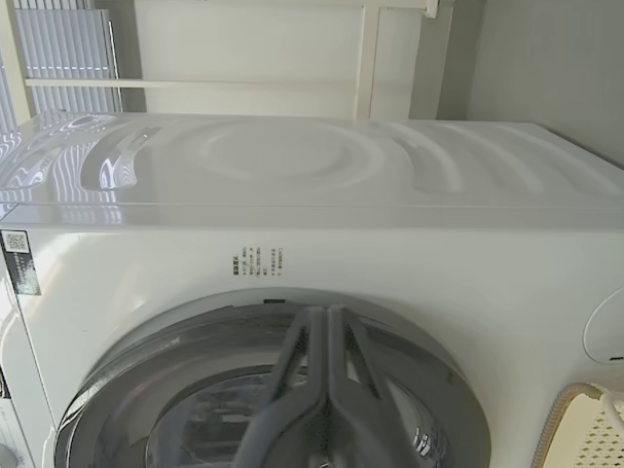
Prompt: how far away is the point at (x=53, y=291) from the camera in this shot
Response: Close to 0.414 m.

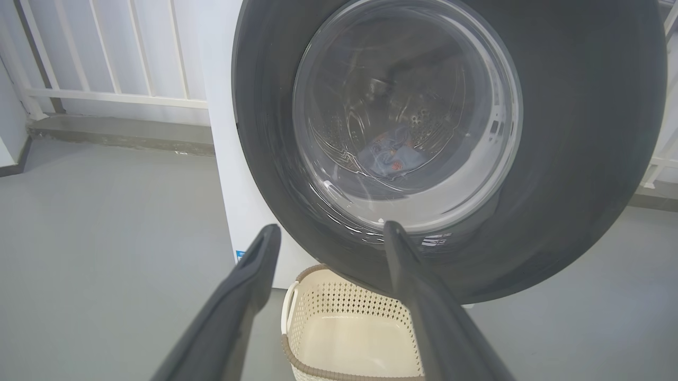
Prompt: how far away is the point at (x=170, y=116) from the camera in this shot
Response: Close to 1.154 m.

